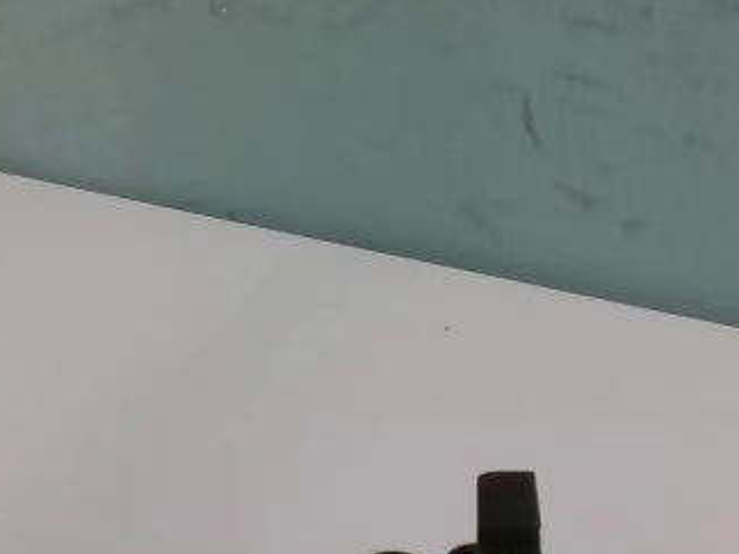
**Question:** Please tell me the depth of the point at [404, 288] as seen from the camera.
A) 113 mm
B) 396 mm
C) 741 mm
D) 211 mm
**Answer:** B) 396 mm

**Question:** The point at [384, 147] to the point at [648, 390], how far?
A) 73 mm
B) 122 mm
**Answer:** B) 122 mm

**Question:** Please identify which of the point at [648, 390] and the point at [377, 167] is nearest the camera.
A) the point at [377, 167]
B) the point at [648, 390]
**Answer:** B) the point at [648, 390]

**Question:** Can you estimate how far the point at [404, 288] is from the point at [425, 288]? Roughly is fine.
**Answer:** 6 mm

